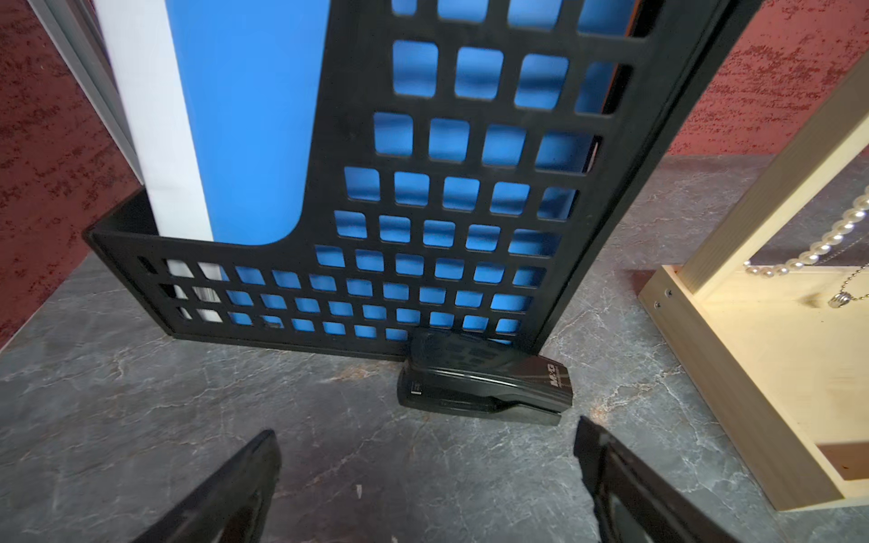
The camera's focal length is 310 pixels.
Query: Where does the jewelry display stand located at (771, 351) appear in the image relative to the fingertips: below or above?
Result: above
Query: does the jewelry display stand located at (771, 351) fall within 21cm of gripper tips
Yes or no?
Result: no
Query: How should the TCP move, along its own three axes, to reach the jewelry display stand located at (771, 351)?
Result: 26.8cm to the right, 7.4cm down, 12.4cm forward
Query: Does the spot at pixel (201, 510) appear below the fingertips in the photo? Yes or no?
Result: yes
